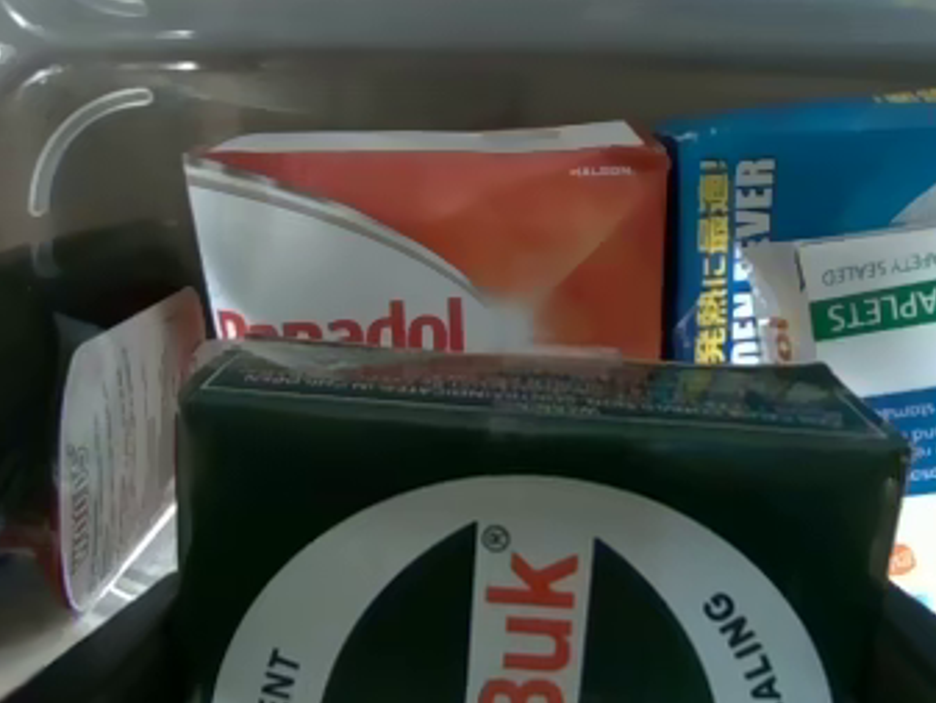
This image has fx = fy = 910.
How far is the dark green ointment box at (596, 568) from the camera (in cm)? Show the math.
Actual size ≈ 5.9 cm
Edge pixels: (181, 568), (884, 568)
Size in the image = 884 - 181 = 703 px
Depth = focal length * actual size / size in the image = 910 * 5.9 / 703 = 7.6 cm
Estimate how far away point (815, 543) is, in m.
0.07
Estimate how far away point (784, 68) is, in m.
0.17
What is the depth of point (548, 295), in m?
0.13
